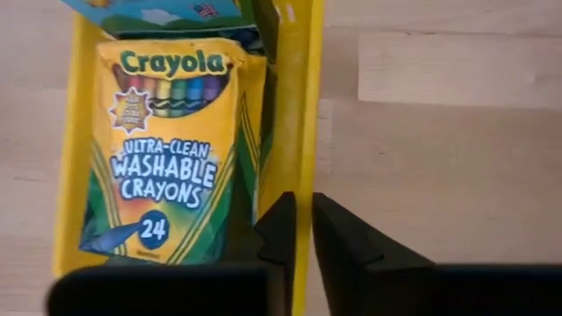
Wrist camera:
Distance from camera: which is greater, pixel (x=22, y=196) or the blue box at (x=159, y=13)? pixel (x=22, y=196)
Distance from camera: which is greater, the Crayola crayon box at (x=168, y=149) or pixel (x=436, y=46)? pixel (x=436, y=46)
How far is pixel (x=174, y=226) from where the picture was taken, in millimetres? 97 millimetres
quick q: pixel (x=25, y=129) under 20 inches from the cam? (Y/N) Y
